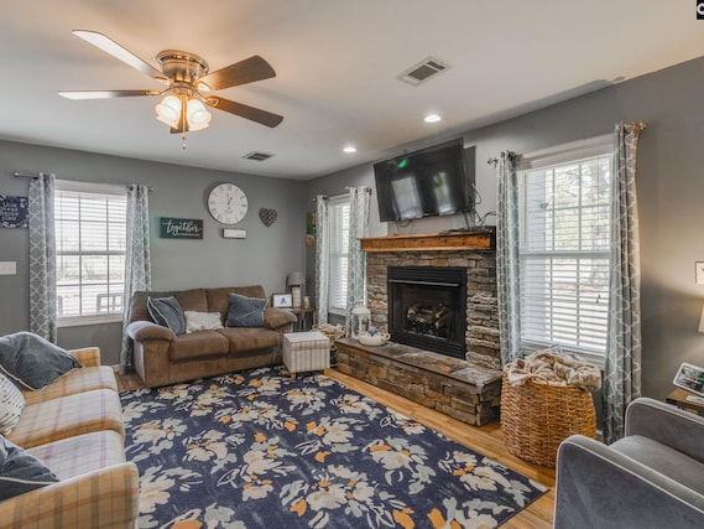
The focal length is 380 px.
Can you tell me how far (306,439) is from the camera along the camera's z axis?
268 centimetres

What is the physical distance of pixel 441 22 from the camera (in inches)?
75.8

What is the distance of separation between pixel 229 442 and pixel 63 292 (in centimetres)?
281

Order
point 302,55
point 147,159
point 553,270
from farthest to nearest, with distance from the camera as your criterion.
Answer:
point 147,159, point 553,270, point 302,55

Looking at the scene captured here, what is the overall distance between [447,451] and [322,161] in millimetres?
3432

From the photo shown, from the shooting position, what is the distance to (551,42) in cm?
213

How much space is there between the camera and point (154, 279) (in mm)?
4543

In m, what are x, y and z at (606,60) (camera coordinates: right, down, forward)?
(1.51, -1.21, 2.34)

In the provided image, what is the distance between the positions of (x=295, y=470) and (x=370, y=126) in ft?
9.10

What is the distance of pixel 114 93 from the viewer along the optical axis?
6.77ft

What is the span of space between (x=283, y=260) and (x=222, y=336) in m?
1.90

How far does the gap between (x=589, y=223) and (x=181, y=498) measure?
3156mm

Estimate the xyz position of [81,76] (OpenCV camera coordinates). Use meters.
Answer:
(-1.74, -1.21, 2.39)

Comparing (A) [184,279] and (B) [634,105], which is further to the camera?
(A) [184,279]

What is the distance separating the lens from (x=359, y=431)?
2.81 m

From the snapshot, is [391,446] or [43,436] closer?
[43,436]

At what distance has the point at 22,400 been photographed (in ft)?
6.80

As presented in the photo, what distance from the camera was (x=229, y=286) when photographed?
5.11 metres

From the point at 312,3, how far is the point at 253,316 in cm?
349

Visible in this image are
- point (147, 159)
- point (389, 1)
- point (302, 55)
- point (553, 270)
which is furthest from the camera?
point (147, 159)

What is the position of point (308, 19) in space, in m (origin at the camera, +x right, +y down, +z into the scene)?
(-0.22, -1.20, 1.87)

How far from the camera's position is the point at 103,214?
4.24 meters

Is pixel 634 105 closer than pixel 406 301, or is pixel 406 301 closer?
pixel 634 105
